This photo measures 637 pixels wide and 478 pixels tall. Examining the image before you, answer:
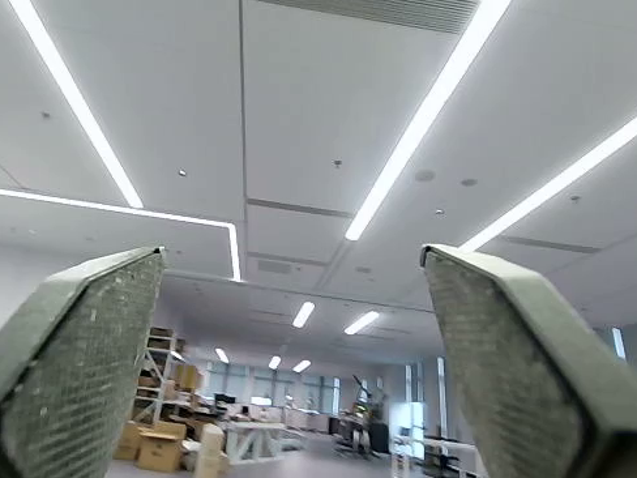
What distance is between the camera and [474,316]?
78 mm

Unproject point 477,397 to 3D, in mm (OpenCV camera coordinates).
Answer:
(31, 31, 79)

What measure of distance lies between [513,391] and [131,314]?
0.241 ft

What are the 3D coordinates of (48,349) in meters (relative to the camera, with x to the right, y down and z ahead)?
(-0.040, 0.016, 0.057)

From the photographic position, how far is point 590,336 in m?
0.06

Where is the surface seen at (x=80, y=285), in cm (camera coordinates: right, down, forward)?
(-4.1, 0.8, 6.6)

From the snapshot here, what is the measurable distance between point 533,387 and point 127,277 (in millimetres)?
76

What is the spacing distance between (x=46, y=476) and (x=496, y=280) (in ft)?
0.25

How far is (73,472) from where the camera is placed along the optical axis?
6.1 cm

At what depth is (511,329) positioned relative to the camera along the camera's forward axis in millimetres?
67

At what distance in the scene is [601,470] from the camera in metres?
0.05

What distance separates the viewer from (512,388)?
67mm

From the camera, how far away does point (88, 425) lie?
66mm

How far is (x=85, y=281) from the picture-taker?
0.222 feet

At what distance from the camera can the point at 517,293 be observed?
0.07m
